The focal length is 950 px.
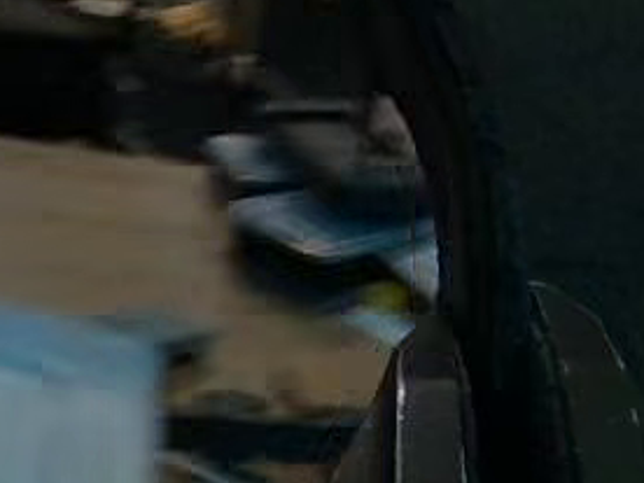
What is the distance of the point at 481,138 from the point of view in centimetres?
11.1

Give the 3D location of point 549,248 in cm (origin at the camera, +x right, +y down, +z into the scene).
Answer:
(3.1, 0.1, 12.5)

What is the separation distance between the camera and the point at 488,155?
110mm

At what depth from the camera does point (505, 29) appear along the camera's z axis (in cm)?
14.2

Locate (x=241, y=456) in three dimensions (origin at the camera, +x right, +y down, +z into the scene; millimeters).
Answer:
(-33, 91, 414)

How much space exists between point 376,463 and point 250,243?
1.782ft

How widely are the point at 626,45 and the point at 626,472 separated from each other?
0.096 m

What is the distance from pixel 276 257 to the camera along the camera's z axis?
1.990ft

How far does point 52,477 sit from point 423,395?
290 mm

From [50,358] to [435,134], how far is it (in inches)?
12.33

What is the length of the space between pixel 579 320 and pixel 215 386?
410mm

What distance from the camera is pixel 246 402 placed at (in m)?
0.420

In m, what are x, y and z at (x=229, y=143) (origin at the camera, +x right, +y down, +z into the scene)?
(-0.070, -0.076, 0.746)

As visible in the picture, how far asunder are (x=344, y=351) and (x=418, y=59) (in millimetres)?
440

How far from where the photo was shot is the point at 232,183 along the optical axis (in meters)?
0.709

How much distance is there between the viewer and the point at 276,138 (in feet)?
2.369

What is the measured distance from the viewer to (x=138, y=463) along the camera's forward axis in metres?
0.372

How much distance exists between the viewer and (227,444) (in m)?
0.411
